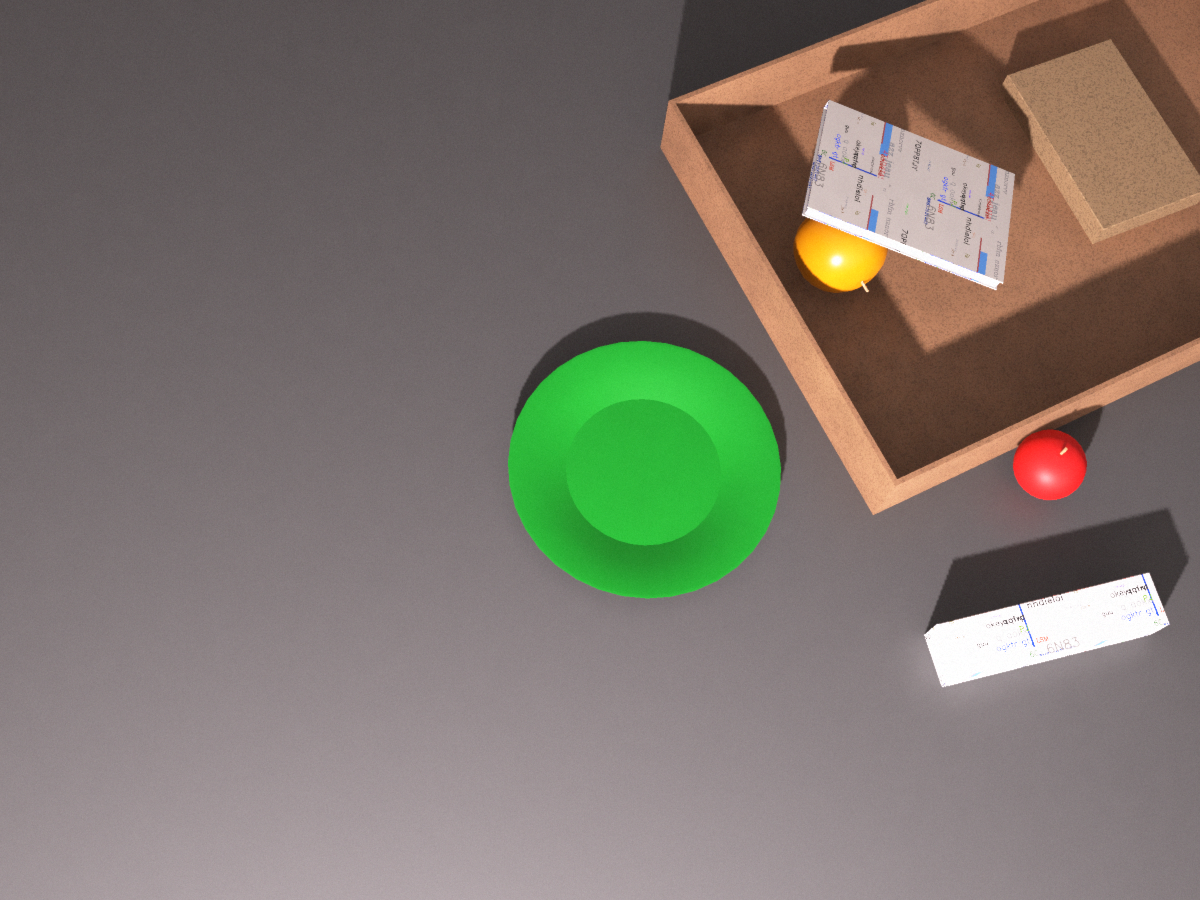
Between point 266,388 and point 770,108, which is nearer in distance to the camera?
point 266,388

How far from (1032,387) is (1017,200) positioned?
0.191 metres

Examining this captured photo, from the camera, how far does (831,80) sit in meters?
1.355

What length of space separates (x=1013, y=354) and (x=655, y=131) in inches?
15.31

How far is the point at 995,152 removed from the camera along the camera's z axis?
1341mm

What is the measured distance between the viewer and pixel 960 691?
1158mm

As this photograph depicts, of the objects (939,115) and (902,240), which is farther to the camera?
(939,115)

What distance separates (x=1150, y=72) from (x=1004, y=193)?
26.0 cm

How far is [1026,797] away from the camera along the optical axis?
1130mm

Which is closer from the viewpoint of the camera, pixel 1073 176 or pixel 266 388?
pixel 266 388

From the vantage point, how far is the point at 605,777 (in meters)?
1.117

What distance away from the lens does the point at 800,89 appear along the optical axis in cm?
134.2

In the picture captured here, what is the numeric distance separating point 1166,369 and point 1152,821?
0.387m

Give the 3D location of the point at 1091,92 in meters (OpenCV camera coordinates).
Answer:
(0.465, -0.339, 1.339)

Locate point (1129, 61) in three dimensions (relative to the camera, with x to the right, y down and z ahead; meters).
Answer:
(0.520, -0.381, 1.388)

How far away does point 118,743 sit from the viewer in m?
1.105

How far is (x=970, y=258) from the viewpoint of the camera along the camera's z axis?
1213 millimetres

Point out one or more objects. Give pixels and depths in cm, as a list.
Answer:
- box (1045, 629): 114.0 cm
- book (910, 195): 122.5 cm
